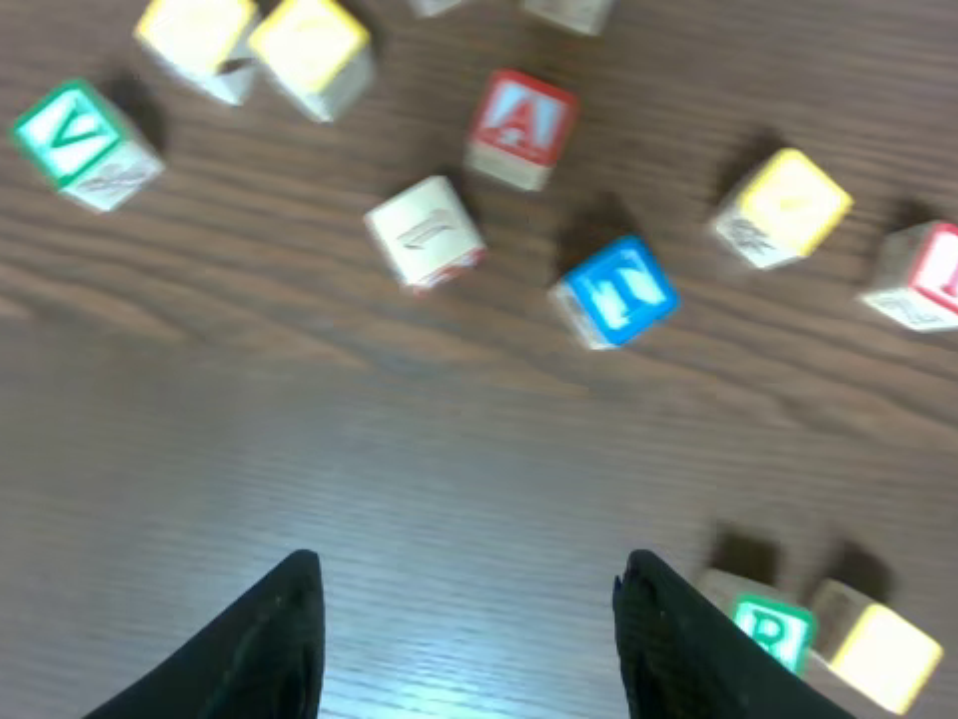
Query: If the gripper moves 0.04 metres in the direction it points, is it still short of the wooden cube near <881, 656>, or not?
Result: yes
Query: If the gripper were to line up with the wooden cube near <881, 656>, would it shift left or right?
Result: right
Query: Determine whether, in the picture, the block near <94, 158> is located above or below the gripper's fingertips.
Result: above
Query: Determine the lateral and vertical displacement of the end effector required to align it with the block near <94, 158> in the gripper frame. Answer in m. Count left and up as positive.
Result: 0.129, 0.036
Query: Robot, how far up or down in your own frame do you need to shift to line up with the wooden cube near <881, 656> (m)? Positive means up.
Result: -0.125
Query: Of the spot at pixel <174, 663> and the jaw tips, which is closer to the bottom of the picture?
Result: the spot at pixel <174, 663>
